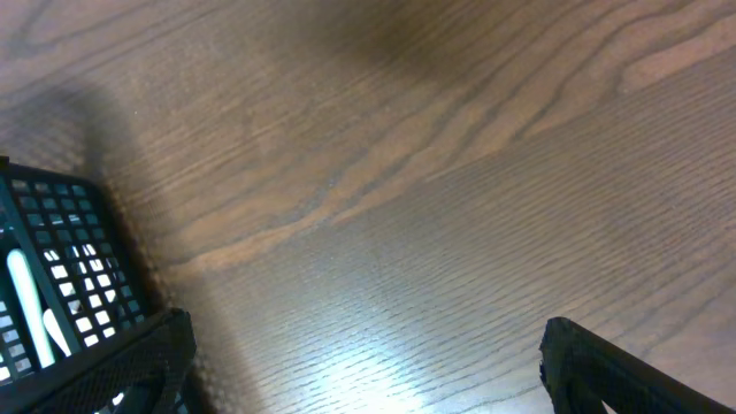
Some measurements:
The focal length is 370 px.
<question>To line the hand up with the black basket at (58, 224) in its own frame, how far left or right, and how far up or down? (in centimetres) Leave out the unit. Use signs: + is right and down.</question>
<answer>[-20.2, 4.1]</answer>
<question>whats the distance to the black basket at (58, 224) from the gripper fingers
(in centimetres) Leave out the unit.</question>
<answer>24.9</answer>
